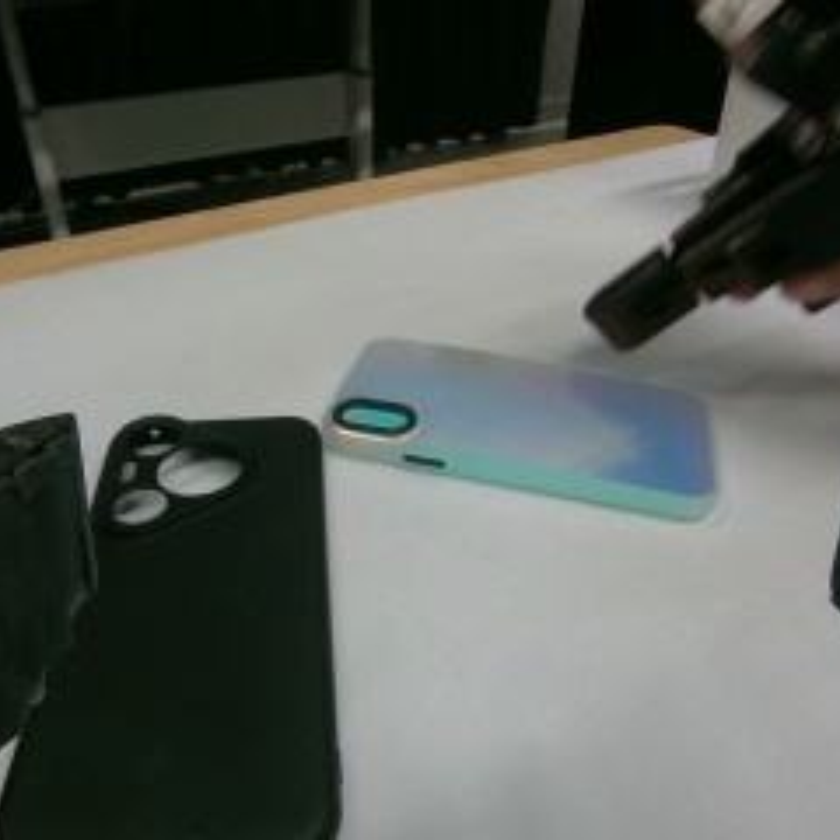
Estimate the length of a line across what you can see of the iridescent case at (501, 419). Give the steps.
Actual span ≈ 14.4 cm
Edge pixels: (340, 389), (711, 460)
Span in the image = √((711 - 340)² + (460 - 389)²) = 378 px
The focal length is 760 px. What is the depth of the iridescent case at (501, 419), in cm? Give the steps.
Depth = focal length × actual span / span in the image = 760 × 14.4 / 378 = 29.0 cm
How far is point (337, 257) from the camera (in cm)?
43.5
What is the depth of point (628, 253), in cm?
44.7
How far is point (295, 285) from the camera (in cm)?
40.6
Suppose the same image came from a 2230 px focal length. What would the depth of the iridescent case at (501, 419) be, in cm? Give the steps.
Depth = focal length × actual span / span in the image = 2230 × 14.4 / 378 = 85.0 cm
